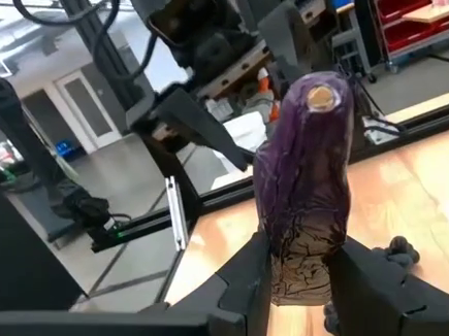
Give the depth of the eggplant relative to the camera. Give it in cm.
Answer: 7.9
How broad is the eggplant in cm?
Answer: 2.6
